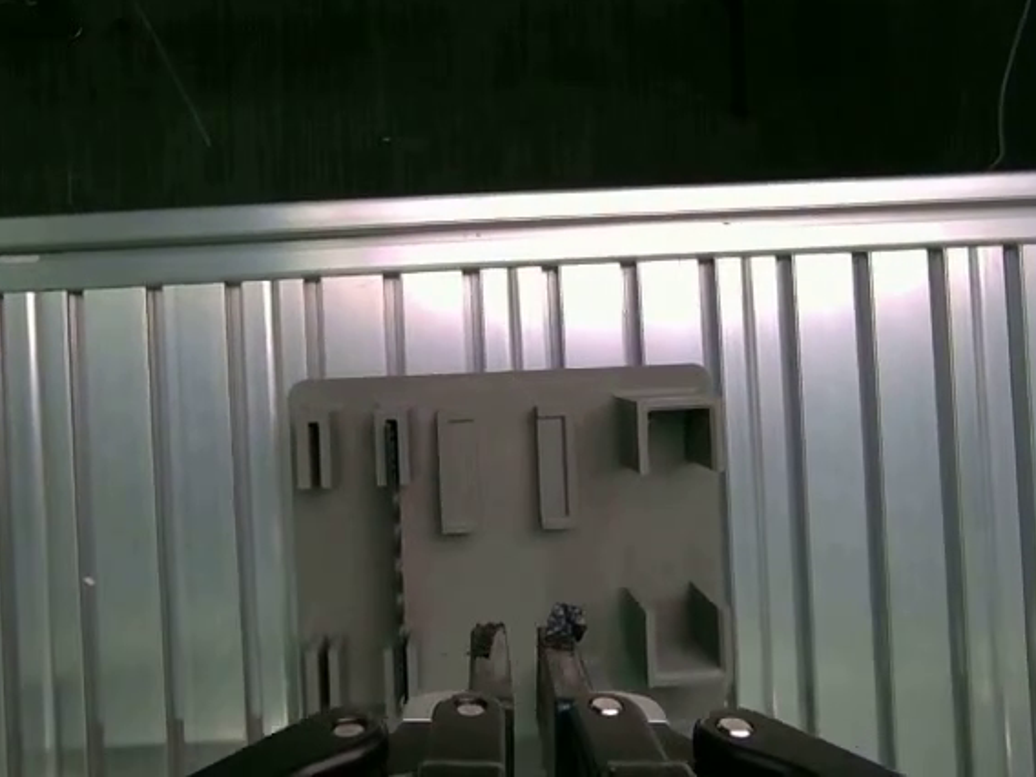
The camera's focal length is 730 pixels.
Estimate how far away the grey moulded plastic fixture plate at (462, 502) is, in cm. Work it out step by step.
Real size ≈ 20.9 cm
Opposite edges: (297, 556), (722, 540)
Apparent size = sqrt((722 - 297)^2 + (556 - 540)^2) = 425 px
Distance from the camera = focal length * real size / apparent size = 730 * 20.9 / 425 = 35.9 cm
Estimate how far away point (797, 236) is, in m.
0.367
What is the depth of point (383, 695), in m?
0.351
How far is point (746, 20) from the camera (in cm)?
118.2
